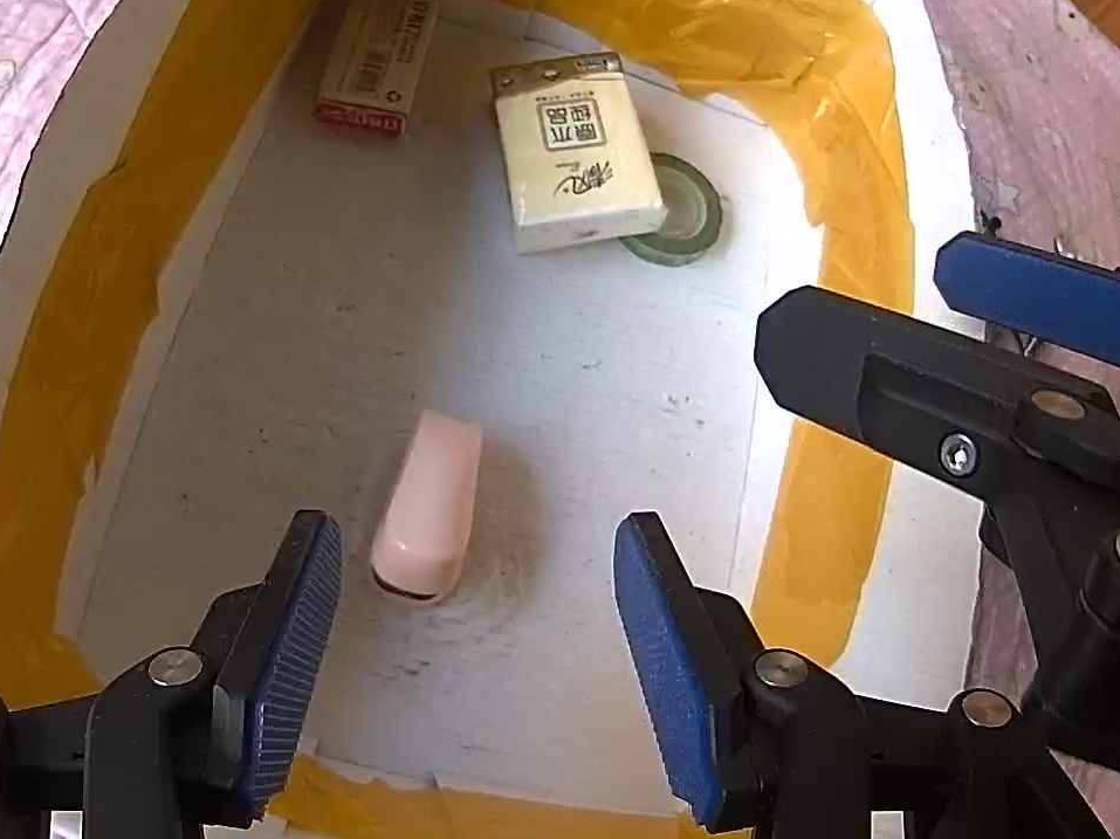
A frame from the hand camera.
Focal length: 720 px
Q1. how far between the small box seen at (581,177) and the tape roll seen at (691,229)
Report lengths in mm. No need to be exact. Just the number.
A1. 57

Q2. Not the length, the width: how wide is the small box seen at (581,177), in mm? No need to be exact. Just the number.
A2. 52

